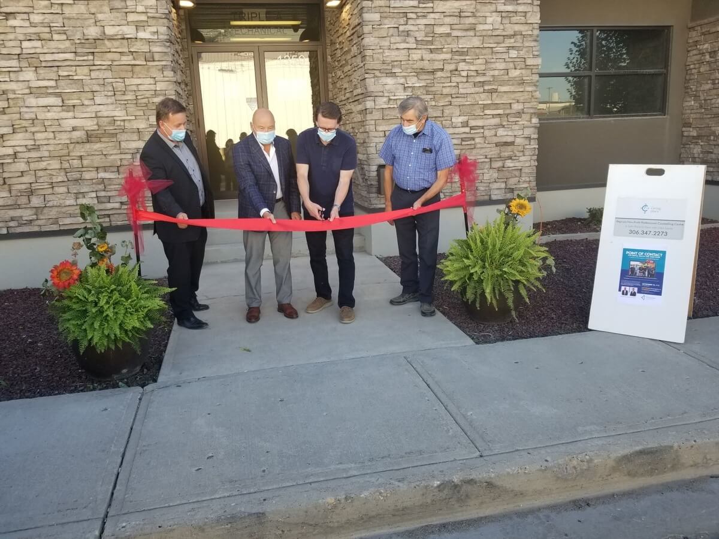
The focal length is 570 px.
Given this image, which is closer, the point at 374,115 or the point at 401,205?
the point at 401,205

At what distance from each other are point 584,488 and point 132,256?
5.60m

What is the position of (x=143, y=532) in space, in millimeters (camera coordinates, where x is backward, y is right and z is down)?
(-2625, -987, 1200)

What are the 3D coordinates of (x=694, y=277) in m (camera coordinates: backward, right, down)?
(-4.63, 2.70, 0.07)

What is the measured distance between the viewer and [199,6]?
28.9 ft

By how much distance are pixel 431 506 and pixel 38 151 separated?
5.97 m

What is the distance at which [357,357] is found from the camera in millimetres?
4434

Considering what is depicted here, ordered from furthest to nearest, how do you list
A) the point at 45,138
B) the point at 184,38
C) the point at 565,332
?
the point at 184,38, the point at 45,138, the point at 565,332

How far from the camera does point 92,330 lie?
3.95 metres

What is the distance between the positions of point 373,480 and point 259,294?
8.83 feet

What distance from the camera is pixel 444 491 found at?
294 centimetres

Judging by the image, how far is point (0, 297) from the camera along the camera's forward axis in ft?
20.7

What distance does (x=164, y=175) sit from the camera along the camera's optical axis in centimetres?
461

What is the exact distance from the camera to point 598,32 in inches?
359

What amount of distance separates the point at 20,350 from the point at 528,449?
4085mm

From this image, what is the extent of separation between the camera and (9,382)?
4.19 m

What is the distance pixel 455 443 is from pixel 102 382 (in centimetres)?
260

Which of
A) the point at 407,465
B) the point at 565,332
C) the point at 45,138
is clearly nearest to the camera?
the point at 407,465

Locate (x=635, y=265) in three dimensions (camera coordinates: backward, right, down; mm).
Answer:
(-4684, 2249, -32)

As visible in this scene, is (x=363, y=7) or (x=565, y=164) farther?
(x=565, y=164)

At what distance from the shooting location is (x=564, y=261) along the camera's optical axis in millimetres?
6969

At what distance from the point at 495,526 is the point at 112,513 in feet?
6.14

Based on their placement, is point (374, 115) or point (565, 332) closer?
point (565, 332)
